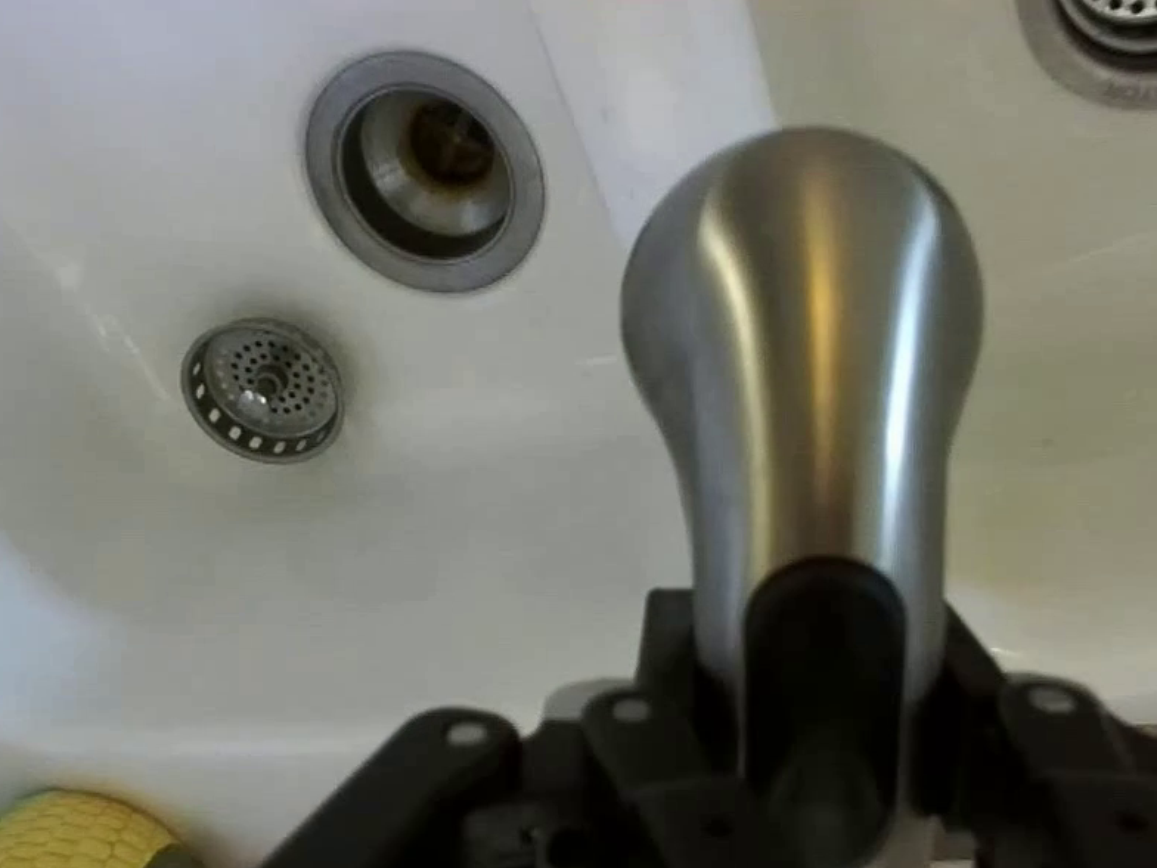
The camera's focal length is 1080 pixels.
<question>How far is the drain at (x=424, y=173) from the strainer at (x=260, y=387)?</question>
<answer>approximately 150 mm</answer>
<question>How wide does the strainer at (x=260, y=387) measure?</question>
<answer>approximately 83 mm</answer>
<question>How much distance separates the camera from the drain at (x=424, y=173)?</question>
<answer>approximately 497 mm</answer>
